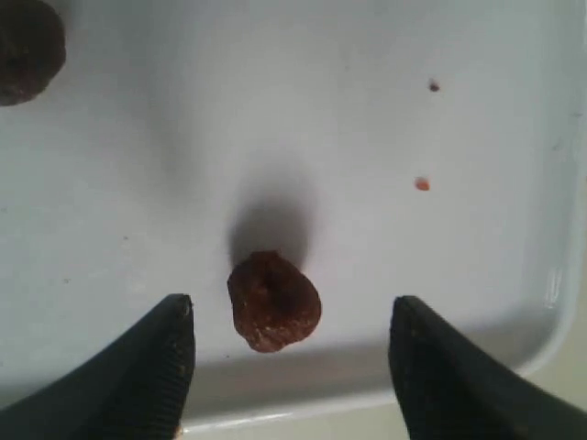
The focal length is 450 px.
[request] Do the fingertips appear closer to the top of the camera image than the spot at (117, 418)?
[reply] Yes.
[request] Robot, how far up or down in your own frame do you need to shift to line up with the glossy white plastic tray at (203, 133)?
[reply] Up by 43 mm.
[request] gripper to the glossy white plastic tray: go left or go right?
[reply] Left.
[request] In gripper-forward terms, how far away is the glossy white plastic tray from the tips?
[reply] 37 mm.
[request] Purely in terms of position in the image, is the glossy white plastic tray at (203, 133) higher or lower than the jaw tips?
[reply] Higher.
